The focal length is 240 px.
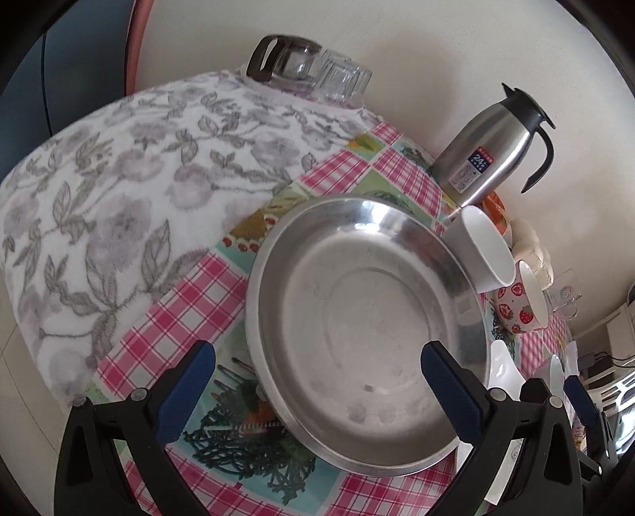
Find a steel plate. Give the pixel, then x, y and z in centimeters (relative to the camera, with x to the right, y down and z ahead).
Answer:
(365, 330), at (4.0, 4.6, 19.1)

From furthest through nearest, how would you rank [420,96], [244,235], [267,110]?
[420,96], [267,110], [244,235]

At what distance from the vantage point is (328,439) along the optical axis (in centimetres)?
12.4

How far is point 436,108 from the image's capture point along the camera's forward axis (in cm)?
41.8

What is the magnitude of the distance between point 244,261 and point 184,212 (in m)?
0.069

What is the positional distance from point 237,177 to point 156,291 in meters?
0.134

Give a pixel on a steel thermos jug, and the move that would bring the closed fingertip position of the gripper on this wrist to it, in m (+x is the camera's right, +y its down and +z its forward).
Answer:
(490,149), offset (0.299, -0.247, 0.167)

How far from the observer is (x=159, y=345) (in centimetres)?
12.2

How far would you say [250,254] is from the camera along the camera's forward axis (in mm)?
183

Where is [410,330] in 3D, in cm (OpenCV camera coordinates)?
(8.6, 5.3, 20.8)

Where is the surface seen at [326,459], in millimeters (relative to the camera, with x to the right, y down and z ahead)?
(5, 100, 103)

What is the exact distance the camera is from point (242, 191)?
0.211m

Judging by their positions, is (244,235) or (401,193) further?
(401,193)

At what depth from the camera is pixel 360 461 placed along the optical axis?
10.8 centimetres

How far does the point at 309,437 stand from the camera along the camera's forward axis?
4.20 inches

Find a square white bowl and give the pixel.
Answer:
(486,254)

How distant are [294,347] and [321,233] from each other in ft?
0.321

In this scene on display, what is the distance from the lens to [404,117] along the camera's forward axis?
470 millimetres

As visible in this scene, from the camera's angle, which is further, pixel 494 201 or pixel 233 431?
pixel 494 201

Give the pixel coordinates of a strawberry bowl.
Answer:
[522, 304]

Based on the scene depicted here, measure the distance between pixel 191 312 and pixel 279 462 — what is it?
112mm
